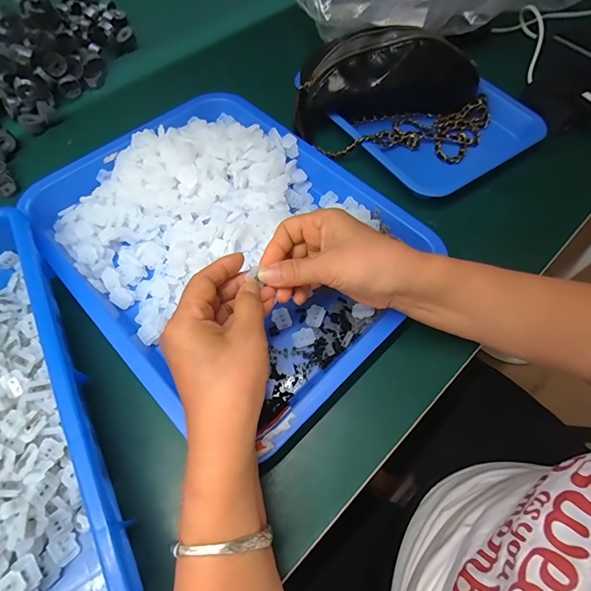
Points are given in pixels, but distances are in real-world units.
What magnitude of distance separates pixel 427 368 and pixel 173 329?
0.233 m

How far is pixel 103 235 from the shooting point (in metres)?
0.392

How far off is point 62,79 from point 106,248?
317mm

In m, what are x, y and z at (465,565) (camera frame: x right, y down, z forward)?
(0.134, 0.213, 0.290)

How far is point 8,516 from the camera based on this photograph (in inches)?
10.09

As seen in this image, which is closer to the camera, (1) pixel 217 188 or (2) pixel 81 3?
(1) pixel 217 188

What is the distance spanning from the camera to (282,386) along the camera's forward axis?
0.333 metres

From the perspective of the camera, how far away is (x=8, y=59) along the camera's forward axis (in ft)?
1.623

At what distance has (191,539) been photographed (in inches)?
8.54

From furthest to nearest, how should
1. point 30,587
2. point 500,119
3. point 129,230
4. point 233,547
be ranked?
1. point 500,119
2. point 129,230
3. point 30,587
4. point 233,547

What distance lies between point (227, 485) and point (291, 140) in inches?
14.69

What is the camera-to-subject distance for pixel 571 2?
73.0 centimetres

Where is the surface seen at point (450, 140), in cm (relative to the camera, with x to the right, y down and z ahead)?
(20.5, -20.6, 48.8)

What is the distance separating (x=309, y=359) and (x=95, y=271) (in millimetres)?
235

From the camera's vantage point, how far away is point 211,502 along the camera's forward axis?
8.48 inches

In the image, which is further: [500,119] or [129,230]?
[500,119]

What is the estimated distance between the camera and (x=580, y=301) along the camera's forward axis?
11.99 inches

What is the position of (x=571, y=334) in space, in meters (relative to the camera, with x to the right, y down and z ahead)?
(0.224, 0.031, 0.299)

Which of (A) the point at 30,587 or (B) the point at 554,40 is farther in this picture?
(B) the point at 554,40

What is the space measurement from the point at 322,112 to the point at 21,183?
0.393 meters

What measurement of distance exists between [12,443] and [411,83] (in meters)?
0.570

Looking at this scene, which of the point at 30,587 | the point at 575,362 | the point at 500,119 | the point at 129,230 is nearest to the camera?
the point at 30,587

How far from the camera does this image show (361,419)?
1.068ft
